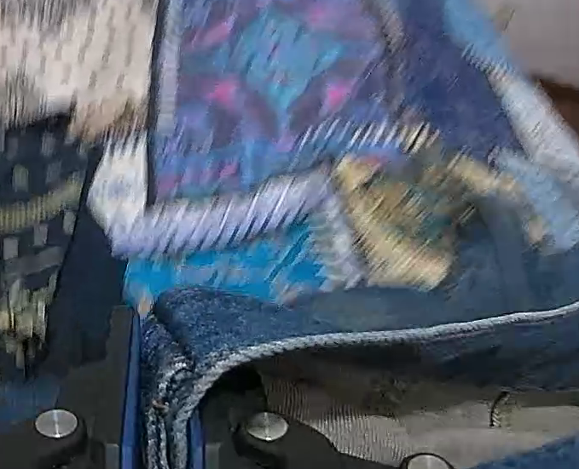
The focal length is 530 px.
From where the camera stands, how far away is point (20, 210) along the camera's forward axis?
26.9cm

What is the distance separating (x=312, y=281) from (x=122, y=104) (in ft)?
0.75

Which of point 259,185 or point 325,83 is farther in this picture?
point 325,83

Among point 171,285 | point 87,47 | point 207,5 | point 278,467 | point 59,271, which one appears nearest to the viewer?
point 278,467

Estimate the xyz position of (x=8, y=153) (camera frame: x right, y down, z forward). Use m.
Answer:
(-0.176, -0.051, 0.295)

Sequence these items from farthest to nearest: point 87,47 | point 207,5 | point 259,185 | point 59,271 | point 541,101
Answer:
point 541,101 > point 207,5 > point 87,47 > point 259,185 > point 59,271

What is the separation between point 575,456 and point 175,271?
0.743 ft

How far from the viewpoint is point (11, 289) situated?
0.706ft

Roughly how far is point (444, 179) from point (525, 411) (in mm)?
206

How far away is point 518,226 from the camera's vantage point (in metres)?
0.27

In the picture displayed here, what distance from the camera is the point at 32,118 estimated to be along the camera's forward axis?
334 mm

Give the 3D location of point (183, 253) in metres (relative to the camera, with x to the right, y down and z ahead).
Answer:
(-0.061, 0.011, 0.302)

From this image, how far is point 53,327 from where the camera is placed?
218 mm

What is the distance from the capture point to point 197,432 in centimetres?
8.2

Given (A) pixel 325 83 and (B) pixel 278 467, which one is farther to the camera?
(A) pixel 325 83

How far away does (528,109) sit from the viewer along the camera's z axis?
57.1cm

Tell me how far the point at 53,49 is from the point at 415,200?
0.29 meters

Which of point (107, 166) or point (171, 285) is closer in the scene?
point (171, 285)

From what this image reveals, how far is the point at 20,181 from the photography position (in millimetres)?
285

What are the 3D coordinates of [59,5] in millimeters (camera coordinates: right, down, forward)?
(-177, -184, 358)

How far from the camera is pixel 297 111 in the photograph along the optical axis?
37.9 cm

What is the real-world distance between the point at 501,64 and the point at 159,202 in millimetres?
494

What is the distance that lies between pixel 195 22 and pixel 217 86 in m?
0.09
